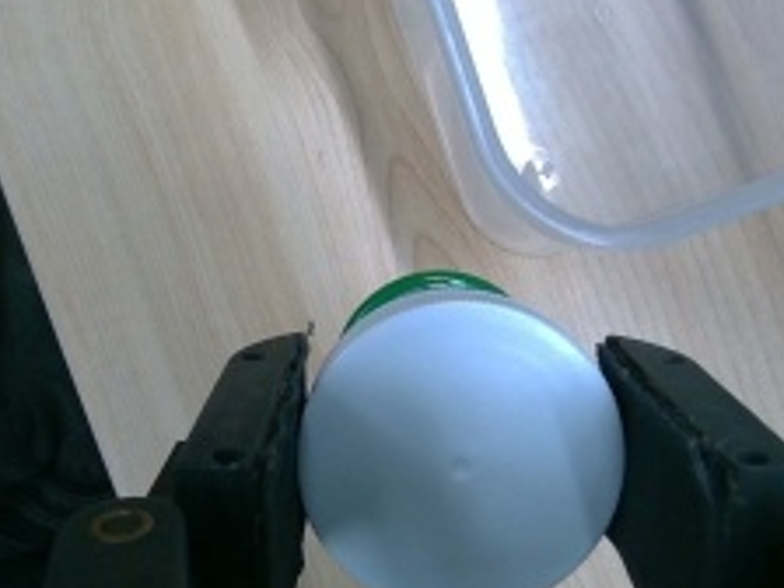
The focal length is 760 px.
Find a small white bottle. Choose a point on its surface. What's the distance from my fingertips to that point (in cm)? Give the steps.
Where the fingertips would meet: pixel (447, 390), depth ≈ 11.2 cm
Small white bottle: pixel (460, 453), depth ≈ 8.7 cm
Forward = object depth − fingertip depth = 8.7 − 11.2 = -2.5 cm
Right of the fingertips ≈ -0.1 cm
Down from the fingertips ≈ 0.6 cm
Straight-line distance = √(forward² + right² + down²) = √((-2.5)² + (-0.1)² + 0.6²) = 2.6 cm
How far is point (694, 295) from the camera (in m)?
0.27
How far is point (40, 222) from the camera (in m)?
0.27
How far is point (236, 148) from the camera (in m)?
0.27
